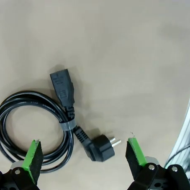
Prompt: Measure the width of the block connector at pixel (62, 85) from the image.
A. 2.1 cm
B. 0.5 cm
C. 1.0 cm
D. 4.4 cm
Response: A. 2.1 cm

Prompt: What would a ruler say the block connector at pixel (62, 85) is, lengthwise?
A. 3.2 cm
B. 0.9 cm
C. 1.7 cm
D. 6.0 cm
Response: D. 6.0 cm

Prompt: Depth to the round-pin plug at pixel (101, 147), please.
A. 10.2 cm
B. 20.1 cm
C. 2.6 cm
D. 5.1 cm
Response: B. 20.1 cm

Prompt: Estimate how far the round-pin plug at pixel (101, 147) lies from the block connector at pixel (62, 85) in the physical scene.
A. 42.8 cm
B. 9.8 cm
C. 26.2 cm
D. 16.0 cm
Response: B. 9.8 cm

